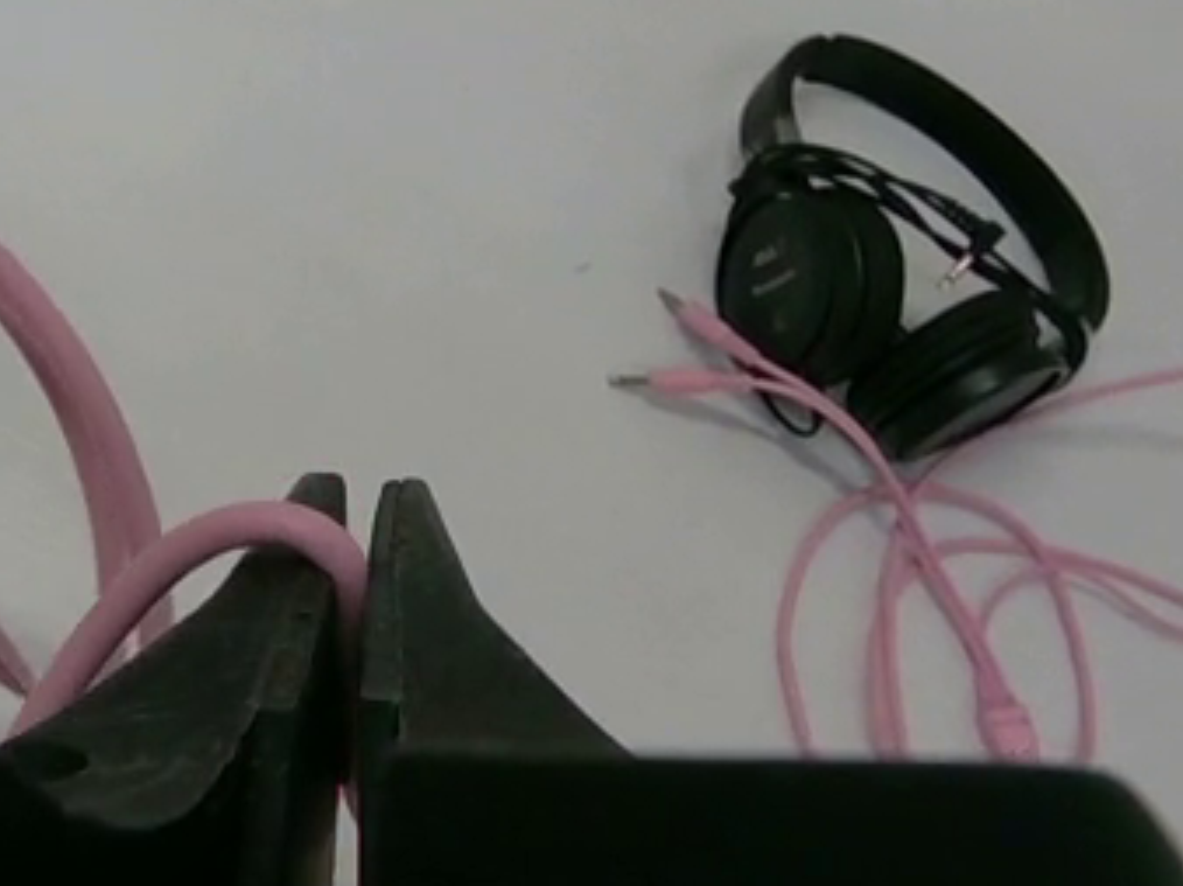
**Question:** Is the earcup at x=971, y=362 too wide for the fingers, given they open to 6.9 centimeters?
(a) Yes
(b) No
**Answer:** b

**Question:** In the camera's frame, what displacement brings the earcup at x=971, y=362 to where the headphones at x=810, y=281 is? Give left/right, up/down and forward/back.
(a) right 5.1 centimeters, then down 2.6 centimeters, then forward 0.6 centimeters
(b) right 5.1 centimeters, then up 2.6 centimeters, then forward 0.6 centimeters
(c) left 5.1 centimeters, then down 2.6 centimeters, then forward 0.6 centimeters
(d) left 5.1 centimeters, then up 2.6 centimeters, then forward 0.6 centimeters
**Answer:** d

